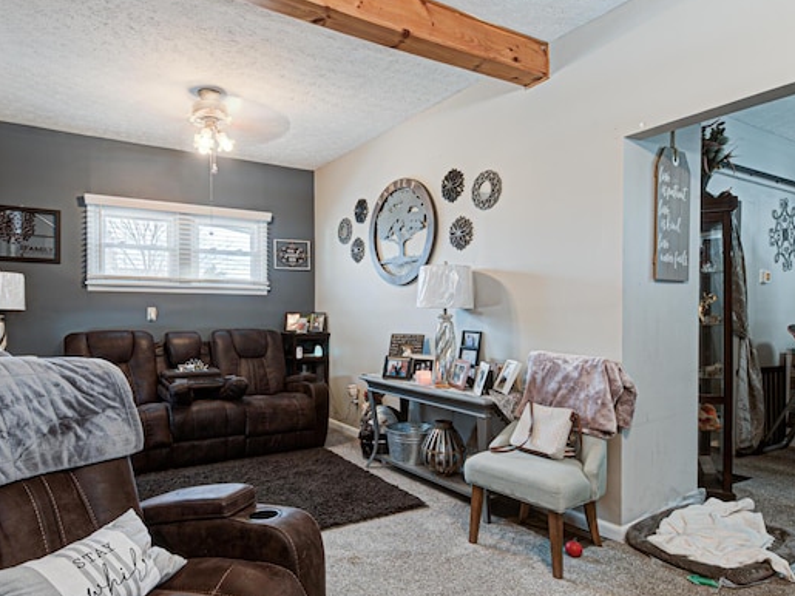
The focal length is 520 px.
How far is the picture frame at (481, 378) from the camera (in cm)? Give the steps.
Endpoints: (486, 361), (477, 395)
Actual size ≈ 21.6 cm
Apparent size = √((486 − 477)² + (395 − 361)²) = 35 px
Depth = focal length × actual size / apparent size = 520 × 21.6 / 35 = 320.9 cm
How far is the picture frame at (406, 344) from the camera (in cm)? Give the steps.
Endpoints: (389, 344), (424, 345)
Actual size ≈ 28.7 cm
Apparent size = √((424 − 389)² + (345 − 344)²) = 35 px
Depth = focal length × actual size / apparent size = 520 × 28.7 / 35 = 426.4 cm
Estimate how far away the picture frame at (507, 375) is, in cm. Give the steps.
Endpoints: (515, 360), (500, 393)
Actual size ≈ 22.1 cm
Apparent size = √((515 − 500)² + (393 − 360)²) = 36 px
Depth = focal length × actual size / apparent size = 520 × 22.1 / 36 = 319.2 cm
